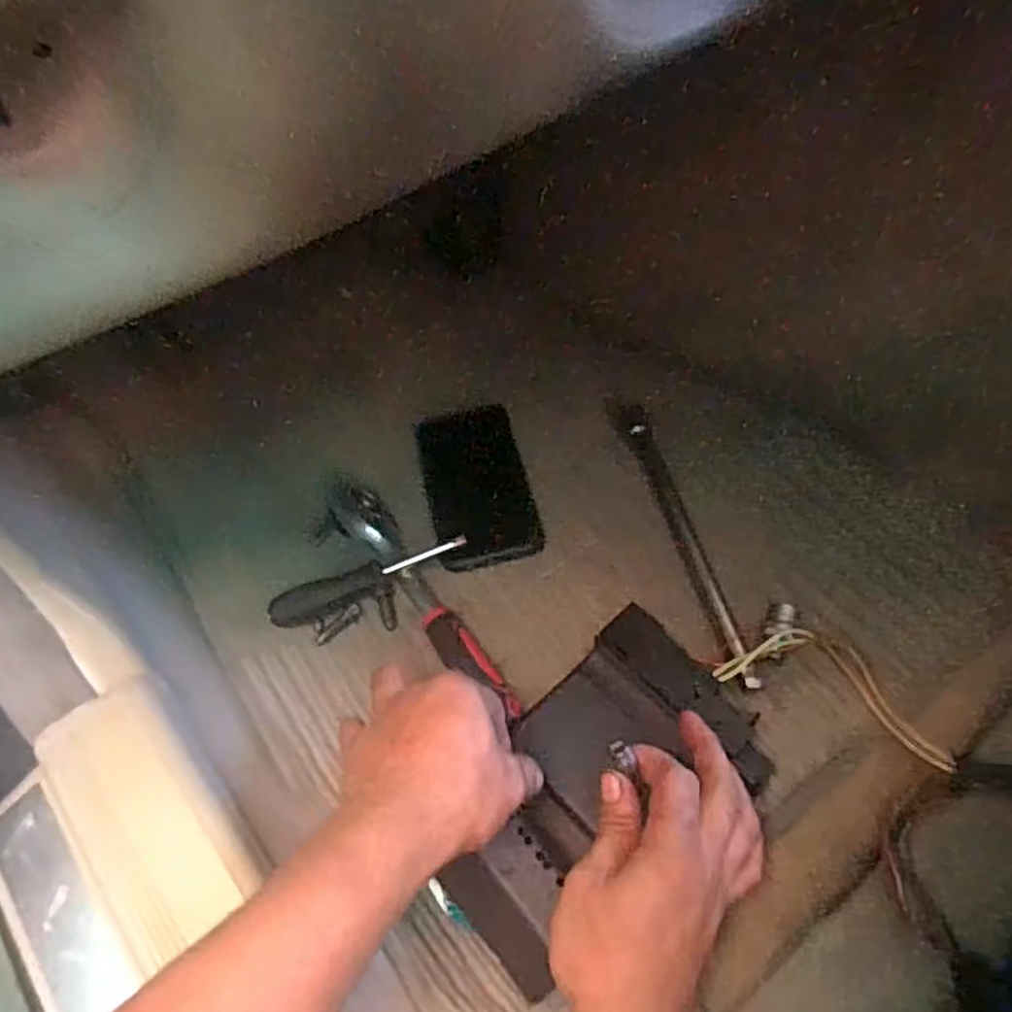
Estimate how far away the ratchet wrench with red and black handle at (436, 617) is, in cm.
54.9
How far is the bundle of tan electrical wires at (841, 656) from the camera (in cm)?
48.4
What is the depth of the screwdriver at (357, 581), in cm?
56.0
